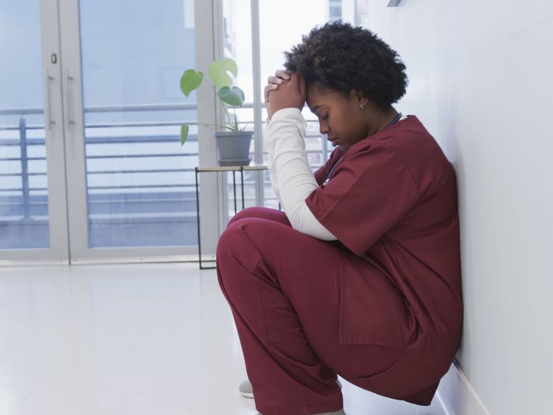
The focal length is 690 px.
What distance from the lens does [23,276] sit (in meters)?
3.78

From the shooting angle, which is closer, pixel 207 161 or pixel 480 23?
pixel 480 23

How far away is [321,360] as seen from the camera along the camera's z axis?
4.54 ft

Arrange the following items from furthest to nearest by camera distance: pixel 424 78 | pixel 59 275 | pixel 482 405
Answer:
pixel 59 275 → pixel 424 78 → pixel 482 405

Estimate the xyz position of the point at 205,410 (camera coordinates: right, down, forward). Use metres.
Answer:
(-0.17, 0.49, 1.68)

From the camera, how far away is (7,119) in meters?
4.20

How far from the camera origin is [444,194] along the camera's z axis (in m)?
1.34

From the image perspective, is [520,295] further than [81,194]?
No

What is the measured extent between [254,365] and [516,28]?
811mm

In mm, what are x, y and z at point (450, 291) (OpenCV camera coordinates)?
(347, 168, 1358)

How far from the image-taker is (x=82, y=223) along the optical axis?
13.7ft

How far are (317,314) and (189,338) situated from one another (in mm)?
1149

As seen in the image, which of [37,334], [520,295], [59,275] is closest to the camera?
[520,295]

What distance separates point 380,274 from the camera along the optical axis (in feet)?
4.39

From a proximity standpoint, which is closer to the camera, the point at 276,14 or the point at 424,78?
the point at 424,78

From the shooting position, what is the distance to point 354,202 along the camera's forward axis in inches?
49.0

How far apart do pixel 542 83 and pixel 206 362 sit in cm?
149

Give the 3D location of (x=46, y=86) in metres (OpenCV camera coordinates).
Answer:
(-1.36, -0.71, 4.09)

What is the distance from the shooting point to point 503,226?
1056 mm

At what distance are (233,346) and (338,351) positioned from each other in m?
0.99

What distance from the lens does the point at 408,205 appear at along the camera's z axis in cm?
124

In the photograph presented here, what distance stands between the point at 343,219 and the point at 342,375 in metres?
0.33

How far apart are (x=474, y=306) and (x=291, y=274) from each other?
1.15 ft
